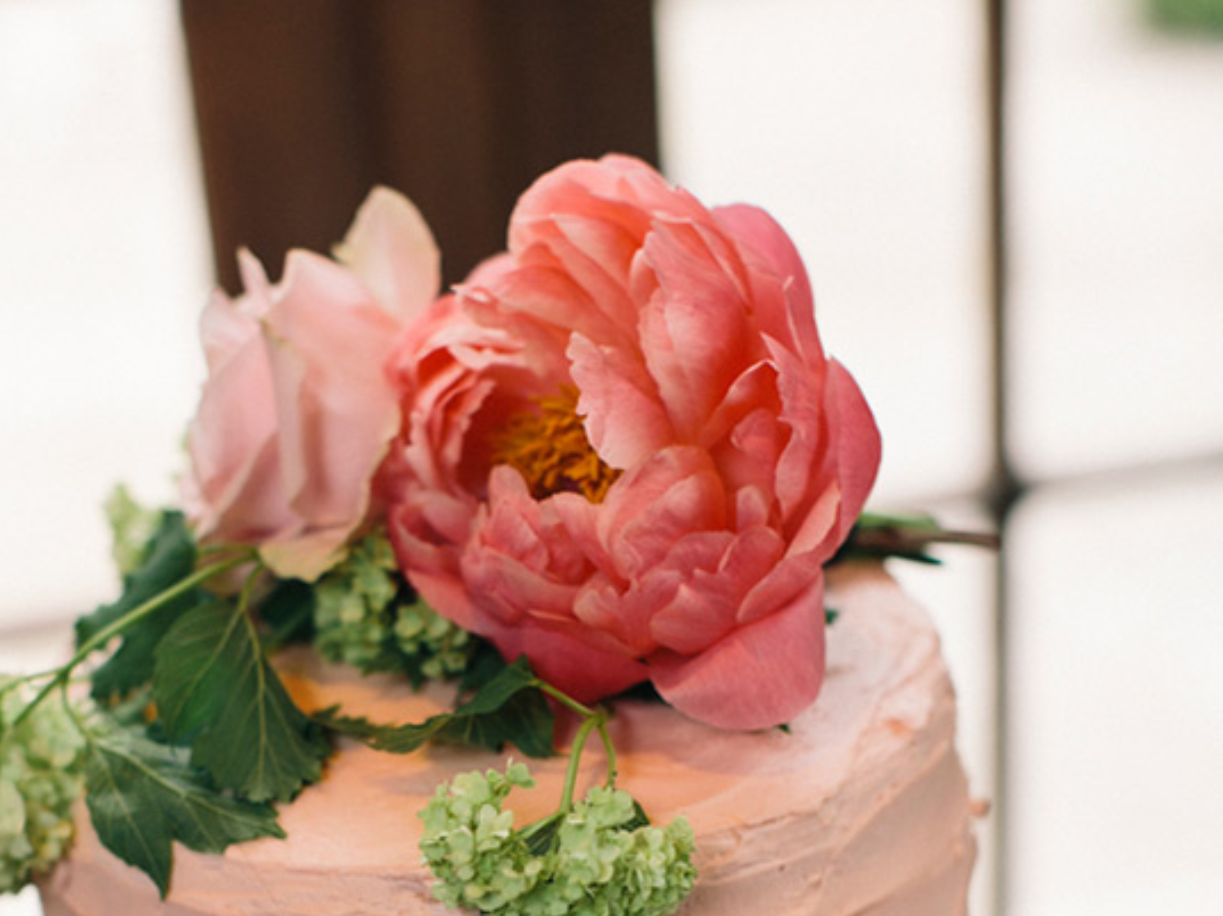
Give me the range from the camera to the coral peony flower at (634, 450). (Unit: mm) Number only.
633

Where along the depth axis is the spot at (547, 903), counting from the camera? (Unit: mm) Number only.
622

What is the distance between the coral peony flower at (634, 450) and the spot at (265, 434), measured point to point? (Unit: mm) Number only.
81

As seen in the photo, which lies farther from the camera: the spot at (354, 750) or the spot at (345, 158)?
spot at (345, 158)

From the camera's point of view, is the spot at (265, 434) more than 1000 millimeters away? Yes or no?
No

